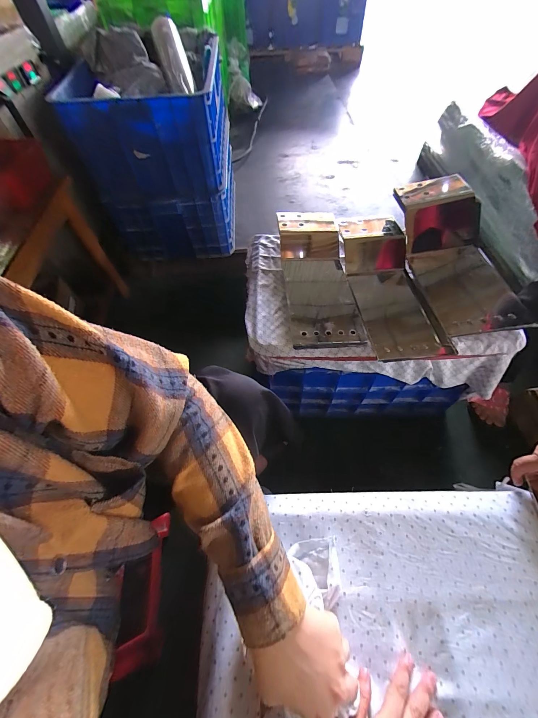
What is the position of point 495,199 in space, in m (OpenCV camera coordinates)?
(0.904, -0.634, 1.125)

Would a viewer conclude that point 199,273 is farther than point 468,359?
Yes

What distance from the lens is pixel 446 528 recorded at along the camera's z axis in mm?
414

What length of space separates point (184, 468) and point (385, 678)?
35.9cm

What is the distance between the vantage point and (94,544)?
259mm

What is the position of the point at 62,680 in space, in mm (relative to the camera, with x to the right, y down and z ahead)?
(-151, 235, 206)

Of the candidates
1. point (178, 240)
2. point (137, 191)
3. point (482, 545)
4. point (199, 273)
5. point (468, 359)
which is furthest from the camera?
point (199, 273)

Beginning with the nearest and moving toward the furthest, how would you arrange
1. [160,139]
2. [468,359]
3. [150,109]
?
1. [468,359]
2. [150,109]
3. [160,139]

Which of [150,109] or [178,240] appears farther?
[178,240]

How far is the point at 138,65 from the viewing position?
3.009 feet

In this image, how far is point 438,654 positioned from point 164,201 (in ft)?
3.916

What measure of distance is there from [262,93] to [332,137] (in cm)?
94.5

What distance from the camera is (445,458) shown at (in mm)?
883

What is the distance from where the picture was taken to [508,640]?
35.5 centimetres

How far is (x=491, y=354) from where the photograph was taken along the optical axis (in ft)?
1.935

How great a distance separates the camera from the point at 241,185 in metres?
1.600

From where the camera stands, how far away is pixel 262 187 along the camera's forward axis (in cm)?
151.6

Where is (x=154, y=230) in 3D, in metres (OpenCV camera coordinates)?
(-0.408, -0.455, 1.001)

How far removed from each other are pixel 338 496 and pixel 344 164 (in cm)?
166.8

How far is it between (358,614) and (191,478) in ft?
0.986

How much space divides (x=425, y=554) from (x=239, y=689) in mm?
290

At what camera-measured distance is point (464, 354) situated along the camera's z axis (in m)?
0.591

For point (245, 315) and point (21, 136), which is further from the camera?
point (21, 136)
